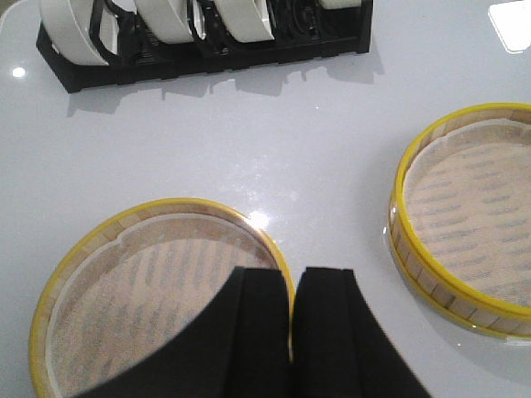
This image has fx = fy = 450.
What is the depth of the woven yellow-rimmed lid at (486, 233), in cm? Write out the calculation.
Real span ≈ 22.0 cm
Edges: (486, 105), (486, 332)
Span in the image = 332 - 105 = 227 px
Distance = focal length * real span / span in the image = 450 * 22.0 / 227 = 43.6 cm
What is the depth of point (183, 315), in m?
0.412
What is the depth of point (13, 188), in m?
0.528
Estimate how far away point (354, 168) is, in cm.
50.6
